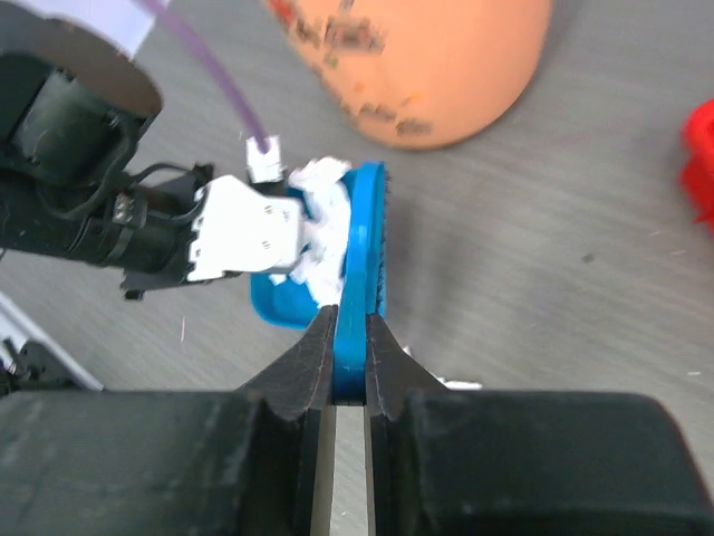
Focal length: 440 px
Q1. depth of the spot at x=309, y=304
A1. ~34.3 cm.

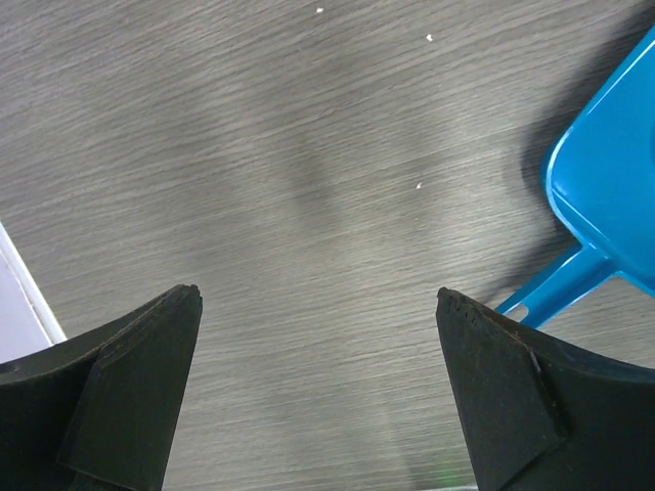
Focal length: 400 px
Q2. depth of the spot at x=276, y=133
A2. ~22.0 cm.

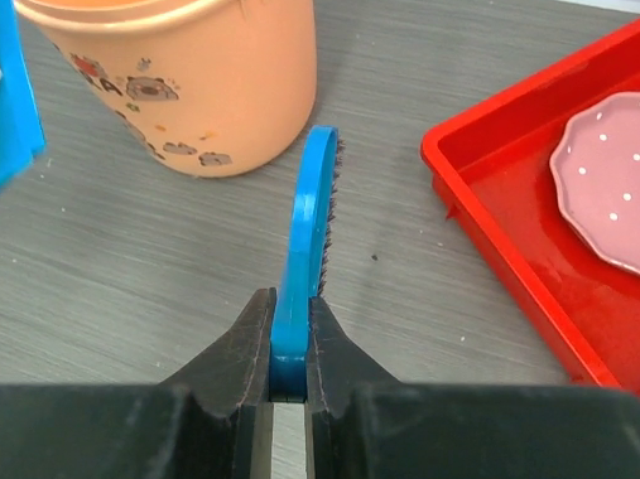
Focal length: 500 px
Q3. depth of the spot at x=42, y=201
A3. ~53.1 cm.

